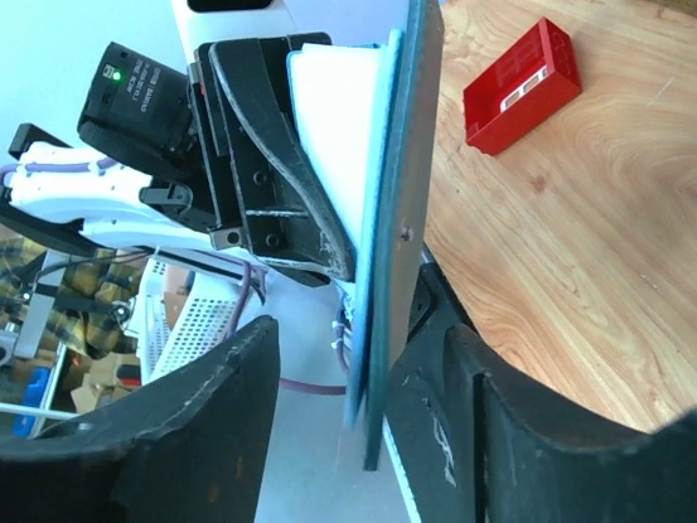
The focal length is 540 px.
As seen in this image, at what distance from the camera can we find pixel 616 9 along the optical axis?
39.6 centimetres

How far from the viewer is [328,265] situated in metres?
0.214

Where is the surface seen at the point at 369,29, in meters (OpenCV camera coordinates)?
(0.029, -0.306, 0.713)

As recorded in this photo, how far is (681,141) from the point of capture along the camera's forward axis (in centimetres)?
31.6

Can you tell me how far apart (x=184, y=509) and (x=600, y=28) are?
1.476 ft

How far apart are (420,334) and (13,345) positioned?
0.662 meters

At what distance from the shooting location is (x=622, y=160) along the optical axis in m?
0.350

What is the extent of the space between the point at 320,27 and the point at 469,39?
218 mm

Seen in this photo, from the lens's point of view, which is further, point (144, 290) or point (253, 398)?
point (144, 290)

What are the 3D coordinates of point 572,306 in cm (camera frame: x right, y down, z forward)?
(14.9, 3.0, 35.0)

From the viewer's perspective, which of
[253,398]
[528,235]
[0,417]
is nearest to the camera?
[253,398]

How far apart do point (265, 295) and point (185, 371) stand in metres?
0.779

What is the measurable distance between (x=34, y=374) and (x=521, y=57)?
4.628 meters

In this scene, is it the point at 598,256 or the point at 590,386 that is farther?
the point at 598,256

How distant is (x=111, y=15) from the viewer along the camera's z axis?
652 millimetres

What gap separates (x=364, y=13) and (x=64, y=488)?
2.416ft

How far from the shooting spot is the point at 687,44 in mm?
333

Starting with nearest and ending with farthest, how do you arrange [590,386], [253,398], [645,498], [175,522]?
[645,498], [175,522], [253,398], [590,386]

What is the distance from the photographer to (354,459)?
1.685 ft

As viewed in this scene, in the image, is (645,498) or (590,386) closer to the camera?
(645,498)

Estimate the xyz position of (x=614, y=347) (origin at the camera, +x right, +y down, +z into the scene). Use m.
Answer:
(0.160, 0.051, 0.314)

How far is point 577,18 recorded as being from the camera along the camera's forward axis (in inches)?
17.05

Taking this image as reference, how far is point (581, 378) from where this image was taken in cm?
32.7
